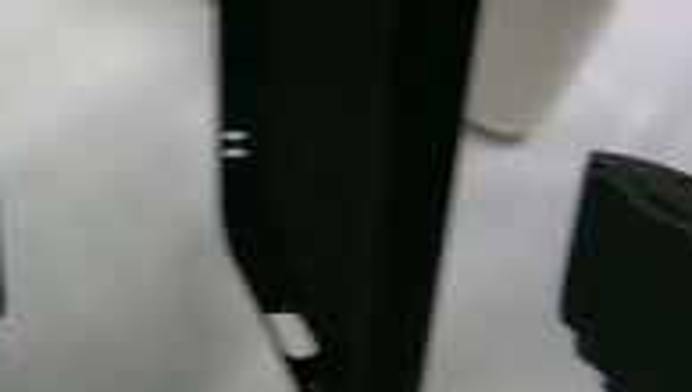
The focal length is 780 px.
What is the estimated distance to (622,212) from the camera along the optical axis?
0.303ft

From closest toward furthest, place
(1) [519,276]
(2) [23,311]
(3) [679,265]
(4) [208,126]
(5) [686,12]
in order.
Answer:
1. (3) [679,265]
2. (2) [23,311]
3. (1) [519,276]
4. (4) [208,126]
5. (5) [686,12]

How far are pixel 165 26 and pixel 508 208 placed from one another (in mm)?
172

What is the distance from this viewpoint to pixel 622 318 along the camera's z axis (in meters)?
0.09

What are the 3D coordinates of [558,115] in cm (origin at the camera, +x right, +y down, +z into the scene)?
(9.1, -3.6, 36.2)

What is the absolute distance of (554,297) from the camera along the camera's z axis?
0.28m

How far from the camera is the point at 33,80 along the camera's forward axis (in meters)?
0.30

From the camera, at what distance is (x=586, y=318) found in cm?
10.0

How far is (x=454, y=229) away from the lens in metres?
0.30

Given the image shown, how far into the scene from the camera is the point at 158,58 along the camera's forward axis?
1.092 feet

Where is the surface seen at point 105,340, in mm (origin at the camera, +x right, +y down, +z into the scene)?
(-73, 44, 227)

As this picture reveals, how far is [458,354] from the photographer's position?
0.26 meters

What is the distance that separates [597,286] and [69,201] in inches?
8.23

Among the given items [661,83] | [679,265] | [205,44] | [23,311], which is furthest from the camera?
[661,83]

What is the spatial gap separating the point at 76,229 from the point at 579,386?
170 millimetres

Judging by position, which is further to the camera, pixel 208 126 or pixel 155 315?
pixel 208 126

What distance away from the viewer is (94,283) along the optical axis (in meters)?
0.24

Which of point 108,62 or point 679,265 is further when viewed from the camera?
point 108,62

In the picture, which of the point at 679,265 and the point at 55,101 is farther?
the point at 55,101

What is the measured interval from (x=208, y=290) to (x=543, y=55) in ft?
0.51

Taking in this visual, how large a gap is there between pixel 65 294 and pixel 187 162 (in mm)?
76

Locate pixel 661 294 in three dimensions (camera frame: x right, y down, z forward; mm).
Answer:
(32, 10, 87)

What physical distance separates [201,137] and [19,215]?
0.260 feet
